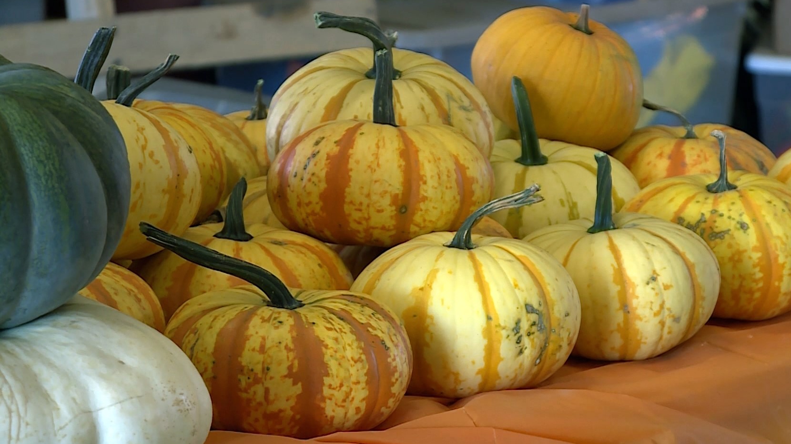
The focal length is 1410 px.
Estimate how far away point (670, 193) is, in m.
0.986
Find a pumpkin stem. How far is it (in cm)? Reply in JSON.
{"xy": [224, 265], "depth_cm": 75.8}
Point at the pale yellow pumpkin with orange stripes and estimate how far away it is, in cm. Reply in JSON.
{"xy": [356, 90], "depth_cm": 100.6}
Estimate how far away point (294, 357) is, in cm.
74.8
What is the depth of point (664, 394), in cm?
84.5
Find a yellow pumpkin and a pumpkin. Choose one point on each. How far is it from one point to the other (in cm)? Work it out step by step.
Yellow pumpkin: at (478, 307), depth ≈ 80.9 cm
Pumpkin: at (289, 351), depth ≈ 74.8 cm
Gap across the image ≈ 10.3 cm
Depth gap = 80.9 − 74.8 = 6.1 cm
Distance = √(gap across the image² + depth gap²) = √(10.3² + 6.1²) = 12.0 cm
